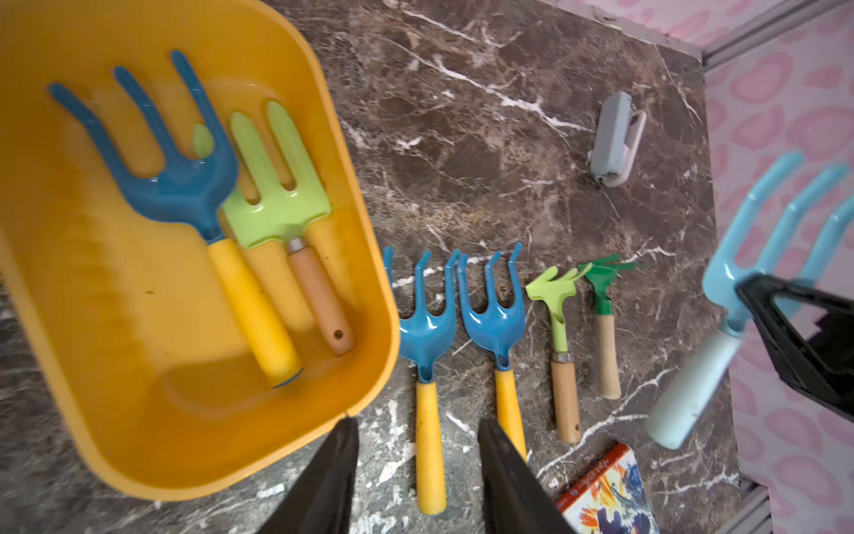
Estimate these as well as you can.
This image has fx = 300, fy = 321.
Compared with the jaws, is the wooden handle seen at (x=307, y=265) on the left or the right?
Left
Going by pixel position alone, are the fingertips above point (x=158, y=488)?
Yes
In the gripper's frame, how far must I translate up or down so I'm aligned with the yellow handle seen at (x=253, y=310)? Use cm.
Down 3.1 cm
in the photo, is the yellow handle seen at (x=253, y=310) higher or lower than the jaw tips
Higher
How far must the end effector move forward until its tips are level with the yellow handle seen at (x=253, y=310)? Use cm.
10.8 cm
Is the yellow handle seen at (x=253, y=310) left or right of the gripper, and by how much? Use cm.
Left 11.4 cm
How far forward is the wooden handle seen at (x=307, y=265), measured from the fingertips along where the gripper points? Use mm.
134 mm
